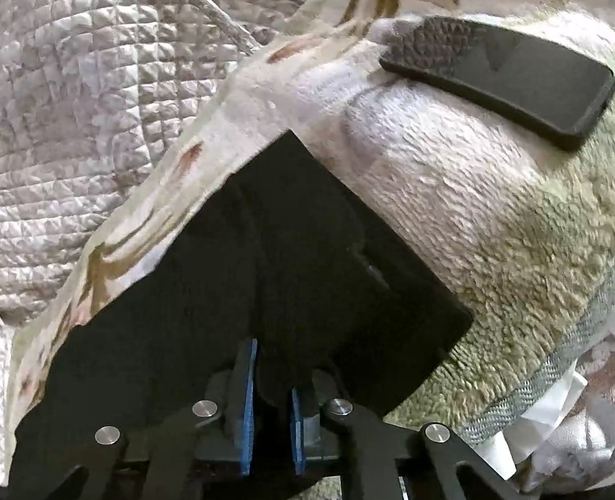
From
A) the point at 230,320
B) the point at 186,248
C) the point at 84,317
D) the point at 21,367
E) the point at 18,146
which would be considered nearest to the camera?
the point at 230,320

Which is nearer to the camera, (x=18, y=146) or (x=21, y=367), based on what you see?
(x=18, y=146)

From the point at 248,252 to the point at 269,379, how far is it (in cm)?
7.5

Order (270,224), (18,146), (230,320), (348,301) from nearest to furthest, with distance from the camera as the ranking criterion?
(348,301) → (230,320) → (270,224) → (18,146)

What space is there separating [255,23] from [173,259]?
0.420 m

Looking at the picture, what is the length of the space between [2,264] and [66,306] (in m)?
0.228

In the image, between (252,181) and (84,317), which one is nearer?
(252,181)

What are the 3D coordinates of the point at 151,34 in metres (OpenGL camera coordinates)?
(-0.215, 0.324, -0.344)

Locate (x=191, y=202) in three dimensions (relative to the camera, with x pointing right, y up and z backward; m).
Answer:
(-0.109, 0.046, -0.285)

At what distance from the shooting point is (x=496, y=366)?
95 mm

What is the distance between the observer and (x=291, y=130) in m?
0.229

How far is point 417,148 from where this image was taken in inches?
5.78

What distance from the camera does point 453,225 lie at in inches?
4.86

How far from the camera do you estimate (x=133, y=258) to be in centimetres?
31.0

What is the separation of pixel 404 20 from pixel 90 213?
0.539m

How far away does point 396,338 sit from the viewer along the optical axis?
11.5 centimetres

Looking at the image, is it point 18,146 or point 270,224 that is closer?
point 270,224

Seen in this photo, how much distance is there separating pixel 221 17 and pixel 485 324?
1.669ft

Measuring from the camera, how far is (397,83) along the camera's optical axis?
0.185 metres

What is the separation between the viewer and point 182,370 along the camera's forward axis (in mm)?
144

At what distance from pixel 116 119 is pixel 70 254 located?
0.896 feet

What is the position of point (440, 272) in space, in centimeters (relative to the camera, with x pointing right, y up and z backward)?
(5.5, -0.9, -12.3)

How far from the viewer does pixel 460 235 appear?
0.395 feet
